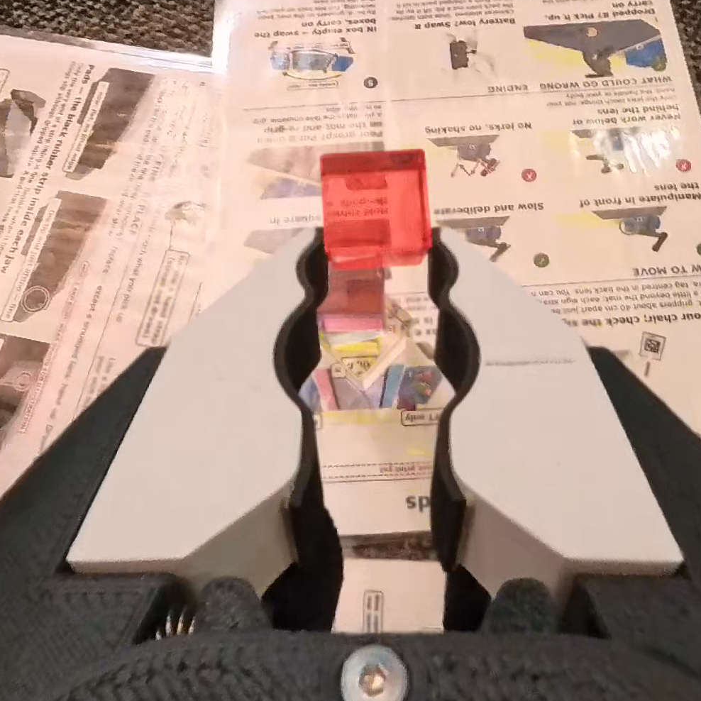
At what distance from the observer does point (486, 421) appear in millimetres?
81

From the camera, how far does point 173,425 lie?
84mm

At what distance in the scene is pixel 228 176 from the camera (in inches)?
12.84

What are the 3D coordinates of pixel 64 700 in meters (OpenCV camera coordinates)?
(-0.024, 0.029, 0.055)

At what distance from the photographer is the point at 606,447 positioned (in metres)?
0.077

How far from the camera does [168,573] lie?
0.222ft

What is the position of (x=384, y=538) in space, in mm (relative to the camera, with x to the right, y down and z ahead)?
(18, 85, 279)

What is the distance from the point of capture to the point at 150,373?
0.093 meters

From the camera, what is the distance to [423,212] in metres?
0.129

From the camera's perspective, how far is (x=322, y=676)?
2.15 inches

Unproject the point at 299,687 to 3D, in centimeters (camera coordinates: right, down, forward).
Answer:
(-0.4, 2.9, 5.4)

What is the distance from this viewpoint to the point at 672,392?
28.2cm
